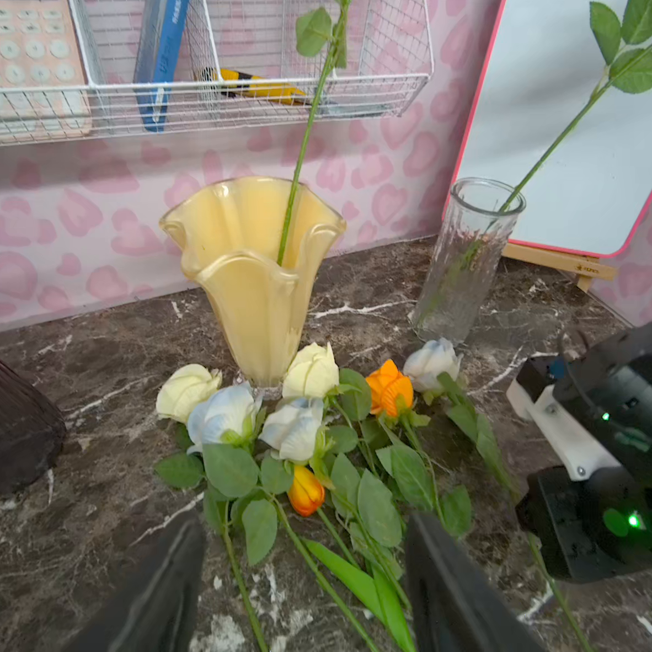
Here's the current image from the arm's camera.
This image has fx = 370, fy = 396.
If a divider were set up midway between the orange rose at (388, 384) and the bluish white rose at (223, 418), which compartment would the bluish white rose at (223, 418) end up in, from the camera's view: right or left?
left
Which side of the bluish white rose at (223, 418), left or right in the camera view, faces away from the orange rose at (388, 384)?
left
